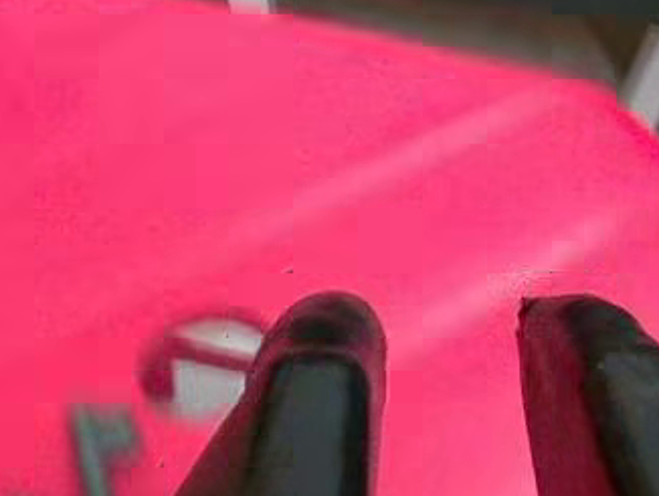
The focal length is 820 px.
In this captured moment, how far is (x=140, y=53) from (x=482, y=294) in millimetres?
133

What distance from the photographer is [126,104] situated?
0.834 feet

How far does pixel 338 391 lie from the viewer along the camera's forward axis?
69 millimetres

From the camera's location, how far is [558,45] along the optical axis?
3.056ft

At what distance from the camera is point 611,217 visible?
0.235 m

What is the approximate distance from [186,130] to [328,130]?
0.041 m

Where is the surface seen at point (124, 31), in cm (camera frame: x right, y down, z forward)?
(-6.4, -6.8, 27.3)

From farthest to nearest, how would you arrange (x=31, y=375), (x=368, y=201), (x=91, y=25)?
(x=91, y=25) > (x=368, y=201) > (x=31, y=375)

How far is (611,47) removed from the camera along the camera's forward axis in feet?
3.057

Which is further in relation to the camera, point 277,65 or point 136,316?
point 277,65

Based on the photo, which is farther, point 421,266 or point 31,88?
point 31,88

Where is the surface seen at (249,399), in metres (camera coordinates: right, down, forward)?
(-0.007, 0.013, 0.071)

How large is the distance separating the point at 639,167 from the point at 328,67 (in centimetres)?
10.3

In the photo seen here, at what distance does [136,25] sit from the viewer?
0.275 metres

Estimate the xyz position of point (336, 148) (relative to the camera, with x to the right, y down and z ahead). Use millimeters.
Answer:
(2, -29, 247)

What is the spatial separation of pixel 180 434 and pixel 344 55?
138 millimetres

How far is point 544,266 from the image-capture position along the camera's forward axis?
0.224 metres

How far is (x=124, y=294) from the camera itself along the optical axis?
0.213 meters

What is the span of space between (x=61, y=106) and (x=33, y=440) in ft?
0.352

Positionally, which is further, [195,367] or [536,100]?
[536,100]

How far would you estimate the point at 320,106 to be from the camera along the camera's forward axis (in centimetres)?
25.7

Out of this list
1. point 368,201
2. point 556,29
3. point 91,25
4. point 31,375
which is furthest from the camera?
point 556,29

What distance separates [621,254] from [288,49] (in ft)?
0.408
